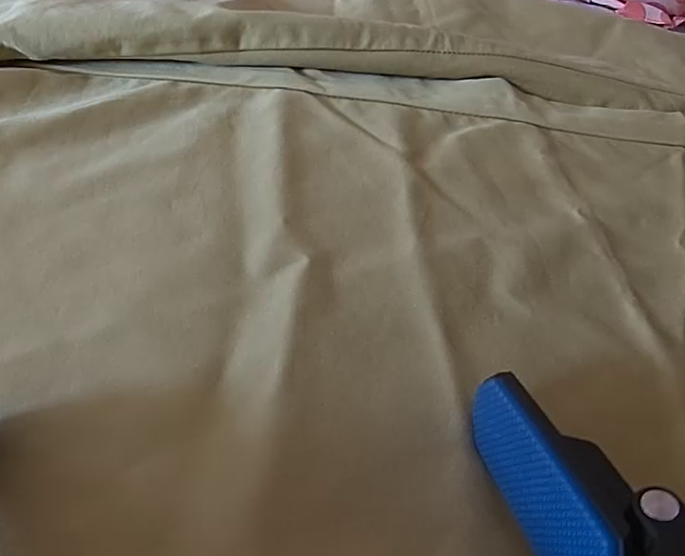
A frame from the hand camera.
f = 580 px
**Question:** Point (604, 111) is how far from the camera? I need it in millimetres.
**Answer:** about 244mm

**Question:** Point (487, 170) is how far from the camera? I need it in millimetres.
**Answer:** about 196mm

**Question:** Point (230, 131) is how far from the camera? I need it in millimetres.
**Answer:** about 197mm

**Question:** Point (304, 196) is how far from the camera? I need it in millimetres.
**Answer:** about 173mm

